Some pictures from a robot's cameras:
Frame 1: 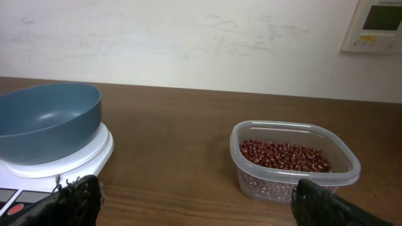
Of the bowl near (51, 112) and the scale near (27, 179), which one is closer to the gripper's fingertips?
The scale

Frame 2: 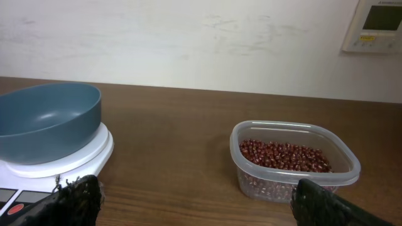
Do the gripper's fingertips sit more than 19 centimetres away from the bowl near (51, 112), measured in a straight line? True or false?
True

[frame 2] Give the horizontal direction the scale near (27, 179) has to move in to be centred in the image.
Right

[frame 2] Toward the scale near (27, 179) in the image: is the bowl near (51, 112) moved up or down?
Down

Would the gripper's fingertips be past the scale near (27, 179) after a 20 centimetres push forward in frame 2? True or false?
True

